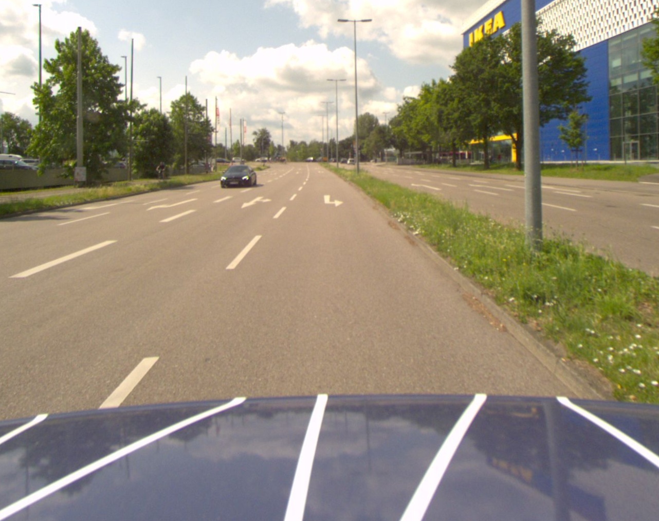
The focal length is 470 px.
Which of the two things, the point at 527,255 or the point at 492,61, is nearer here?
the point at 527,255

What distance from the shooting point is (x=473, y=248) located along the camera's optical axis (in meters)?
6.57

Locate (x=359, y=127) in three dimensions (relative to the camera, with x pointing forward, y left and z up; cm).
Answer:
(3440, -224, 1007)

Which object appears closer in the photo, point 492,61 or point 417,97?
point 492,61

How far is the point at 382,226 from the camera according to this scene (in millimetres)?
11448

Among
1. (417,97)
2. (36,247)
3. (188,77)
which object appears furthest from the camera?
(417,97)

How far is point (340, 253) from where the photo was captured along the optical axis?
8258mm

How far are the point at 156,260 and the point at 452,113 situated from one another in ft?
167

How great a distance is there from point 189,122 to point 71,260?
50.9 metres

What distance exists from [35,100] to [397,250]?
29.0 meters

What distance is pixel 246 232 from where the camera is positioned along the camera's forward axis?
11.0 metres

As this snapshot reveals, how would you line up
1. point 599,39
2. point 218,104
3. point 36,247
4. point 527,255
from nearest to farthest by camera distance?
point 527,255
point 36,247
point 599,39
point 218,104

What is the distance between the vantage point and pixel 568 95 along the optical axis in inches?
1636

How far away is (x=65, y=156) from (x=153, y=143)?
15336 mm

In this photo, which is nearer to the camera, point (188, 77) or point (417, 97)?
point (188, 77)

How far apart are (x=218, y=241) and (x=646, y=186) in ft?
78.3

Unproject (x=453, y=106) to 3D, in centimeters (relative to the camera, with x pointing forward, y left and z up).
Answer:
(5276, -1451, 1803)

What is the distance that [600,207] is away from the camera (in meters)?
15.1

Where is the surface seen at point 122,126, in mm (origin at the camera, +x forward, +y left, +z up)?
(29738, 13789, 8816)

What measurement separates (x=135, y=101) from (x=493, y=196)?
81.5 ft

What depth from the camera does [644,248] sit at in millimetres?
8453

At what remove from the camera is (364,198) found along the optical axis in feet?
63.1

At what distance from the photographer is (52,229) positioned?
12389 mm
